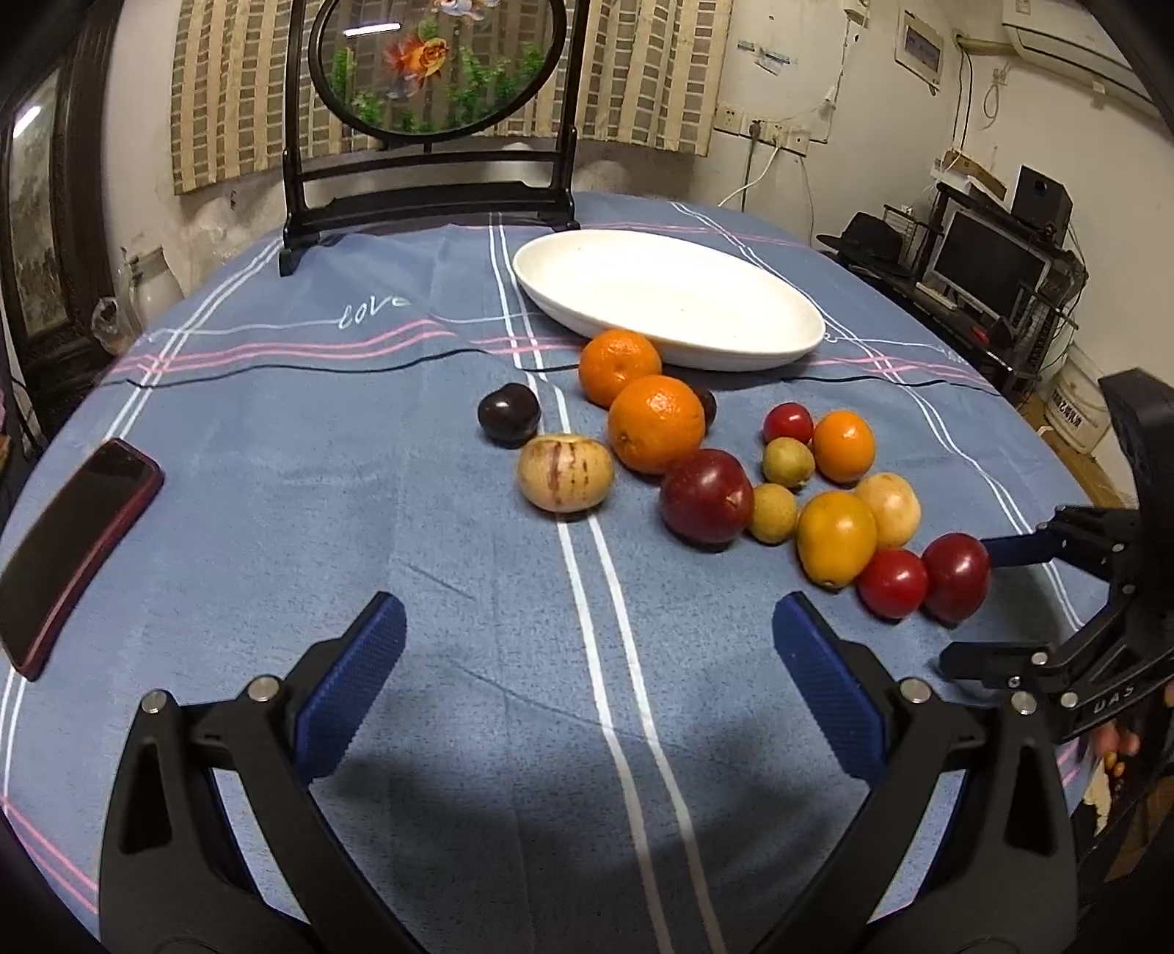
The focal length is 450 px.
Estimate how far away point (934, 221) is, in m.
1.072
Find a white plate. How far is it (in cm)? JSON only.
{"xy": [715, 312], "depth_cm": 35.5}
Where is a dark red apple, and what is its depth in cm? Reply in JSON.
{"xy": [706, 494], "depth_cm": 16.7}
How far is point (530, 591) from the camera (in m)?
0.157
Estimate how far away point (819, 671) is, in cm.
8.0
